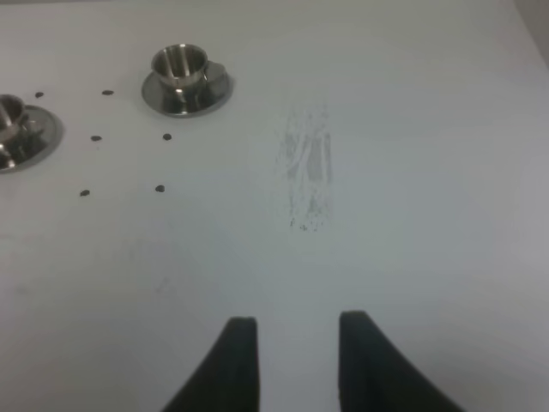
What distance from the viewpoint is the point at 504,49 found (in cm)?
59.3

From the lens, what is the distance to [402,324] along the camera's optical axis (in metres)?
0.377

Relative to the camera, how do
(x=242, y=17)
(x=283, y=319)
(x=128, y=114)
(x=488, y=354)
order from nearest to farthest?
(x=488, y=354) < (x=283, y=319) < (x=128, y=114) < (x=242, y=17)

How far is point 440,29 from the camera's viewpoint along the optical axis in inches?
24.56

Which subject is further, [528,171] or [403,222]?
[528,171]

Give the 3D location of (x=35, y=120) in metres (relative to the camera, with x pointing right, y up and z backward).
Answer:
(-0.238, 0.089, -0.523)

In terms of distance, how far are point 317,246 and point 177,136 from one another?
0.196m

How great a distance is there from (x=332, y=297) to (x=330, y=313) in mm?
14

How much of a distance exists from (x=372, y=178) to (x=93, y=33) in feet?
1.351

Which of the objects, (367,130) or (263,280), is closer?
(263,280)

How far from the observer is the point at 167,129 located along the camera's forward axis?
530mm

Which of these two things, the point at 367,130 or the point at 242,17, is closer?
the point at 367,130

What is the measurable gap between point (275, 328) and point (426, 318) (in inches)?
4.34

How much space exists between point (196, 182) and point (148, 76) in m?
0.165

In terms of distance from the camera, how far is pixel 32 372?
0.092 meters

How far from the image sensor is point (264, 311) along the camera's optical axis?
15.28 inches

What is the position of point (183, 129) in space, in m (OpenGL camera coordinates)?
(-0.092, 0.082, -0.529)

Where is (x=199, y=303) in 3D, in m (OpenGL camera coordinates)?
(-0.056, -0.072, -0.395)

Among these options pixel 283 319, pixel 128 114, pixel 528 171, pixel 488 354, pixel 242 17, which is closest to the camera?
pixel 488 354

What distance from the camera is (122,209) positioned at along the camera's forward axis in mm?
462

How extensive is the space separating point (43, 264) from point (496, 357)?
394 millimetres

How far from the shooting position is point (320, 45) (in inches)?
24.15

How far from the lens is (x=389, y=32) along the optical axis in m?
0.626
